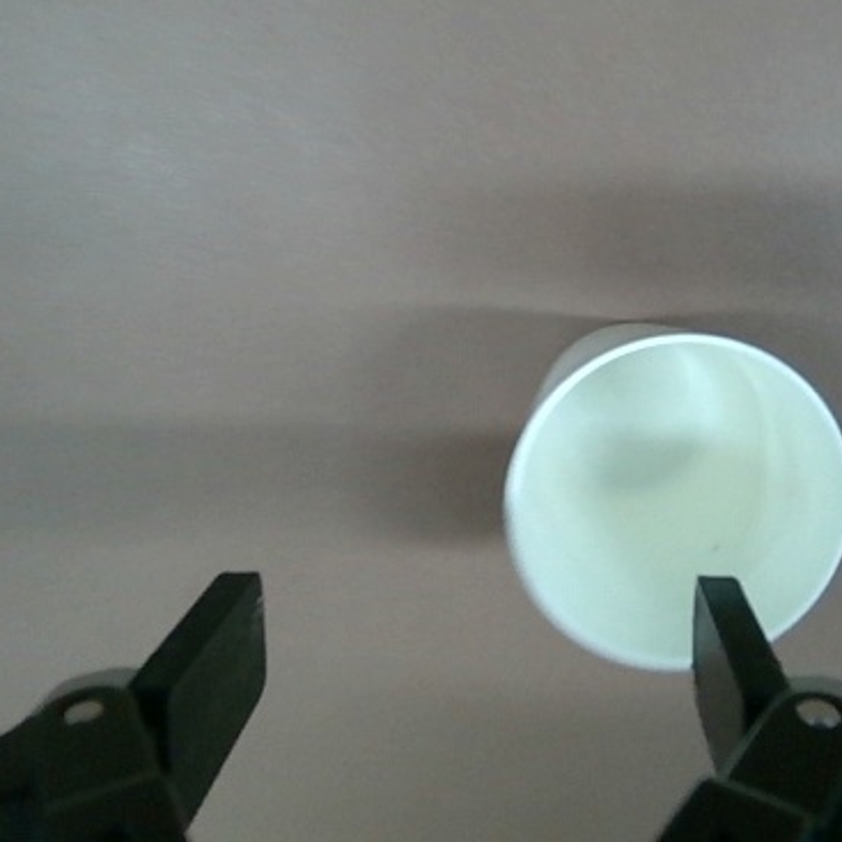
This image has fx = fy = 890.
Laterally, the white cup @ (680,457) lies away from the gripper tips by 0.057 m to the right.
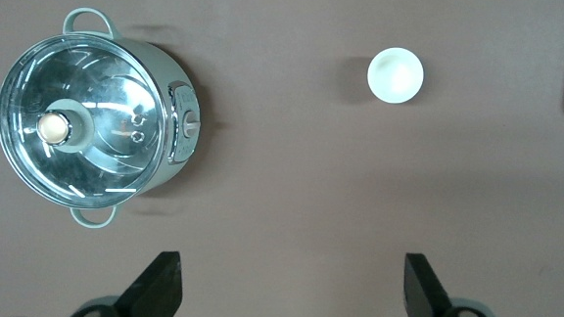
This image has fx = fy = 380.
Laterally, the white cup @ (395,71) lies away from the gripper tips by 0.123 m to the right.
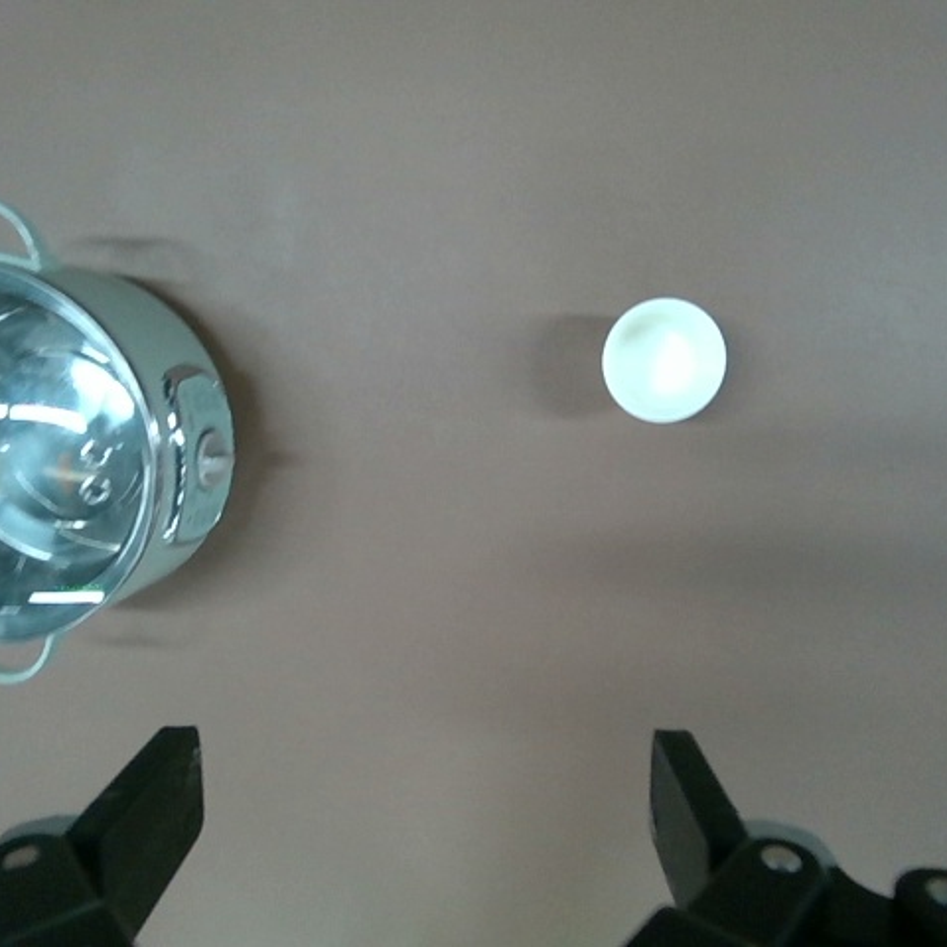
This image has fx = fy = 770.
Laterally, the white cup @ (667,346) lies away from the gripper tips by 0.135 m to the right.
